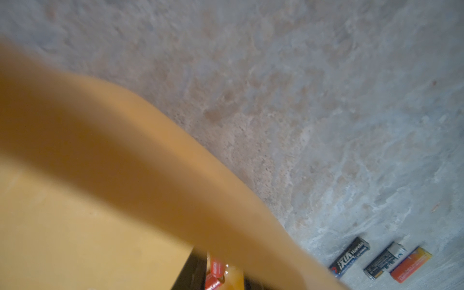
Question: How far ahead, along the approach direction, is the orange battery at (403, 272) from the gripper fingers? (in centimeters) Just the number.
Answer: 4.3

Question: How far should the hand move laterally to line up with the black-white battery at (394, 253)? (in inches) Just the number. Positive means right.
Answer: +6.4

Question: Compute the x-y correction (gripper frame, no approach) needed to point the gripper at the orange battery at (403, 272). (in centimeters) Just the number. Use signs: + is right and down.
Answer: +19.4, +9.9

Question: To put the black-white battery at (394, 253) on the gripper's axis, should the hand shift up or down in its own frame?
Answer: down

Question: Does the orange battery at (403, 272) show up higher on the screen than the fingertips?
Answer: no

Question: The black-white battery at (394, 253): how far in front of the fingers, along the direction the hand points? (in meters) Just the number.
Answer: 0.039

